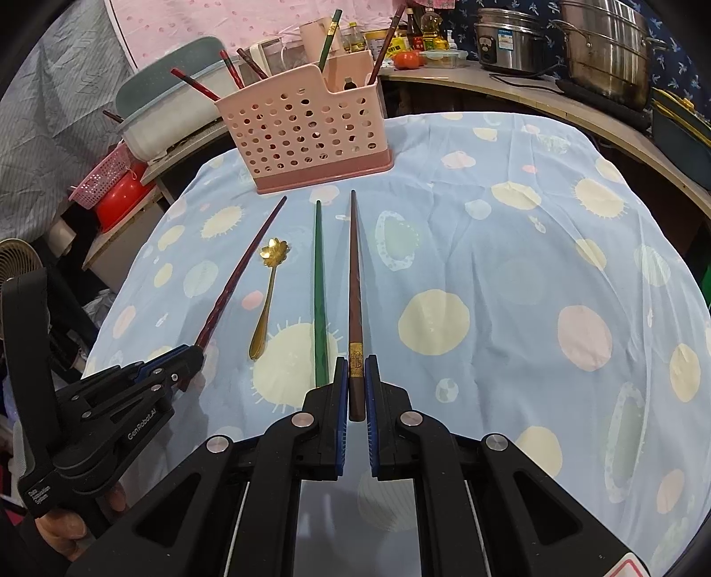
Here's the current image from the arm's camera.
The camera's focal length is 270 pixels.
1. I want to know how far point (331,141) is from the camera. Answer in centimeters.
roughly 27 cm
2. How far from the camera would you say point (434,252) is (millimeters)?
roughly 205 mm
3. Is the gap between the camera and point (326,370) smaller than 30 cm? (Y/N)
Y
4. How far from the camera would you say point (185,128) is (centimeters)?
roughly 56 cm
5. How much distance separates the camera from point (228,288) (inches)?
roughly 9 in
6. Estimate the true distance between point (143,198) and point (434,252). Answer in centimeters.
roughly 89 cm
